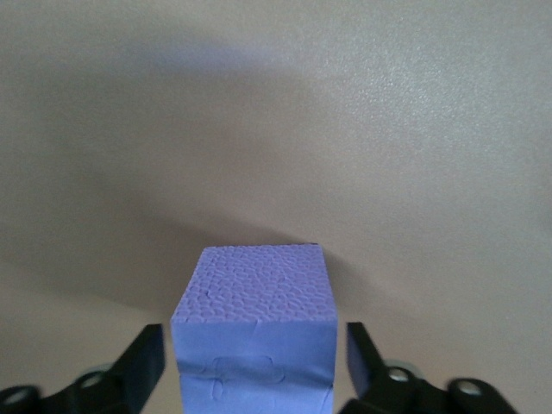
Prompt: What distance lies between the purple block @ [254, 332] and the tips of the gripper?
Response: Around 2.3 in, I'd say.

